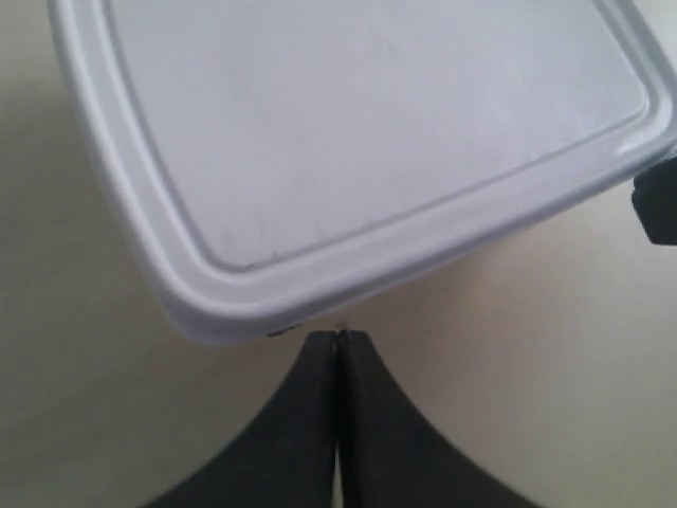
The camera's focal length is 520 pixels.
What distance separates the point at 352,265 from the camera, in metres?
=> 0.133 m
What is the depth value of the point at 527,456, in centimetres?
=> 19.4 cm
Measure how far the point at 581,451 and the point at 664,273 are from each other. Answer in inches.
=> 3.4 in
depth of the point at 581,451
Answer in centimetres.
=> 19.7 cm
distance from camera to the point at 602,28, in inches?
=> 7.3 in
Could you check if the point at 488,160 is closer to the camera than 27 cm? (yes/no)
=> yes
